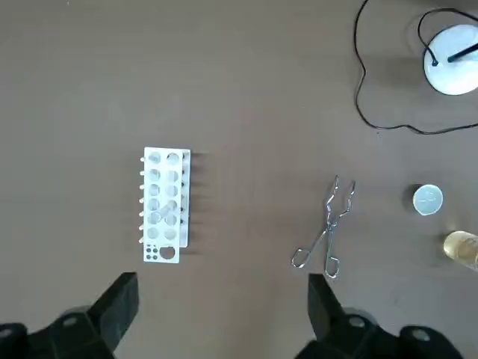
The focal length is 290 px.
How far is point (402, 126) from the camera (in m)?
0.629
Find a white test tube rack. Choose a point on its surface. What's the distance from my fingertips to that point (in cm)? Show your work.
Where the fingertips would meet: pixel (224, 277), depth ≈ 15.6 cm
White test tube rack: pixel (166, 206), depth ≈ 55.1 cm
Forward = object depth - fingertip depth = 55.1 - 15.6 = 39.5 cm
Right of the fingertips ≈ -13.3 cm
Down from the fingertips ≈ -0.8 cm
Distance = √(forward² + right² + down²) = √(39.5² + (-13.3)² + (-0.8)²) = 41.7 cm
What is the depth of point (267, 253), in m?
0.664
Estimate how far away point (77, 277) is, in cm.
67.1
